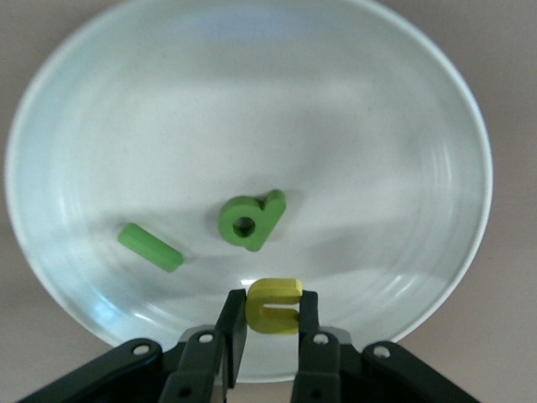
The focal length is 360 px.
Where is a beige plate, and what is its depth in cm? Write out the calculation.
Pixel: (388, 99)
Edges: (6, 161), (492, 161)
Size in the image = 492 - 6 = 486 px
Real size ≈ 18.6 cm
Depth = focal length · real size / size in the image = 360 · 18.6 / 486 = 13.8 cm
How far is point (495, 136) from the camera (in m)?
0.166
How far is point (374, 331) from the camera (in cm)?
19.4
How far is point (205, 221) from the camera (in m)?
0.173
